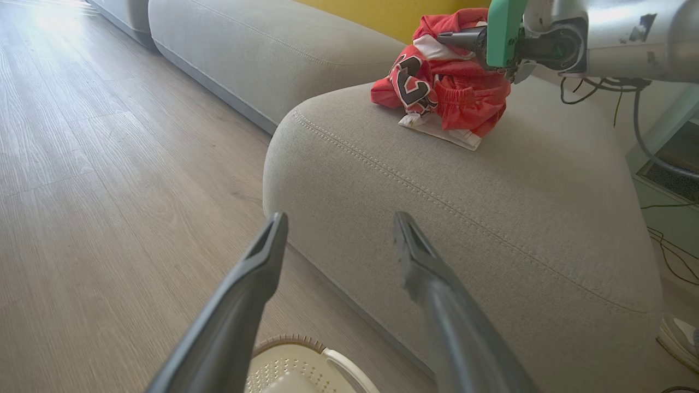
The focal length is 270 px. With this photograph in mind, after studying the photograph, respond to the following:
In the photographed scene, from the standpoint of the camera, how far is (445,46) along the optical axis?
0.33 metres

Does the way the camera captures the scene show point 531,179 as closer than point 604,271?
No

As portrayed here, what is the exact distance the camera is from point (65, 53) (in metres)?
1.20

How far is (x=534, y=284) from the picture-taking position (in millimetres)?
270

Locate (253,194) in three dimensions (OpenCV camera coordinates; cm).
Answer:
(-25.7, 1.3, 73.3)

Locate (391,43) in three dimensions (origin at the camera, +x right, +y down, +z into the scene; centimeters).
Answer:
(14.8, -49.0, 88.8)

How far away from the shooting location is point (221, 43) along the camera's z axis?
875 mm

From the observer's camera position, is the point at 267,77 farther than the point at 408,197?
Yes

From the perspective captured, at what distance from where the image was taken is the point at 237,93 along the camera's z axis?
908 mm

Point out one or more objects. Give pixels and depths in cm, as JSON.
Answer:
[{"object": "grey seat", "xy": [491, 219], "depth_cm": 29.5}, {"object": "red clothing", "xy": [442, 93], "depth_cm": 33.4}]

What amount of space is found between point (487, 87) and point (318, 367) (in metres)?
0.42

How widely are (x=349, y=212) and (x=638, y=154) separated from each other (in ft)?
4.34

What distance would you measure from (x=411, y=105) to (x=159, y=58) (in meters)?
1.56

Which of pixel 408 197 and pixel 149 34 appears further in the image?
pixel 149 34

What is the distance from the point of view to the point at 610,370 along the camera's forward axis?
0.854 ft

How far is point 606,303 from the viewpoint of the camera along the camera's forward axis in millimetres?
254

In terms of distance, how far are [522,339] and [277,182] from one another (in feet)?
1.29

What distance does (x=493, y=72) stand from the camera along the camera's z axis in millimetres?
324
